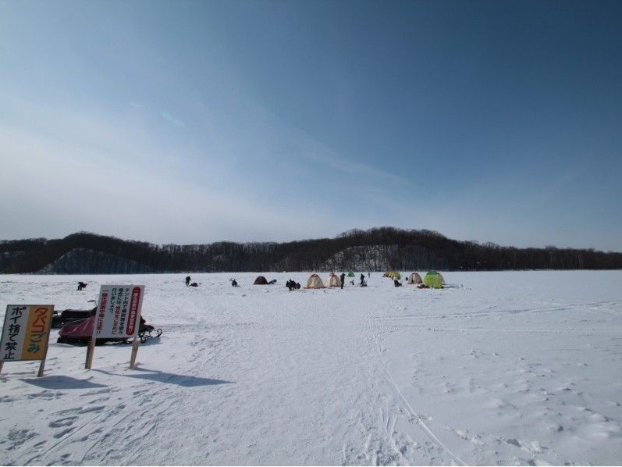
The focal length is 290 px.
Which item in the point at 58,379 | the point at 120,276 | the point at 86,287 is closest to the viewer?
the point at 58,379

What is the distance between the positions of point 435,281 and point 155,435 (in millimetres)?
25143

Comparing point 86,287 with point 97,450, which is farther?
point 86,287

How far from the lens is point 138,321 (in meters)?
6.19

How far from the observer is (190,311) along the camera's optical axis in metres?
14.6

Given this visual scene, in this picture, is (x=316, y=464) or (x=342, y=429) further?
(x=342, y=429)

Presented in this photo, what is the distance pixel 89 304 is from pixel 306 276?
32.3 m

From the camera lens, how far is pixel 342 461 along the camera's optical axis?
2.98 metres

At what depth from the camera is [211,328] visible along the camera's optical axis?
10407 millimetres

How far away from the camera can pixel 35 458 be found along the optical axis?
3.01 m

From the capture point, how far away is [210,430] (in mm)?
3518

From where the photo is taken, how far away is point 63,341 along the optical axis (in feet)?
26.8

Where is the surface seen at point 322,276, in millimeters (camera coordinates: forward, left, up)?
(49622, -2052, -7555)

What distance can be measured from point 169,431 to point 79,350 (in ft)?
19.2

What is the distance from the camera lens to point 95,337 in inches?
235

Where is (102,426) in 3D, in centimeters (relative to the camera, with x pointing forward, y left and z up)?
(364, 264, -245)

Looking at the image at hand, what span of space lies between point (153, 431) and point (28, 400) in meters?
2.48

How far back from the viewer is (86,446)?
10.6 ft

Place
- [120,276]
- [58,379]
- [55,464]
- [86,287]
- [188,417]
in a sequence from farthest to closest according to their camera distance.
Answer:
[120,276] > [86,287] > [58,379] > [188,417] > [55,464]

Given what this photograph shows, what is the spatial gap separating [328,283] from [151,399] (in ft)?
80.0

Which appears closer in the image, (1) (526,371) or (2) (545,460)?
(2) (545,460)

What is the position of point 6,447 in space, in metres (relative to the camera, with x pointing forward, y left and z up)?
(3.23, 3.42, -2.41)

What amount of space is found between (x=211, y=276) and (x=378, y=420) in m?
46.2
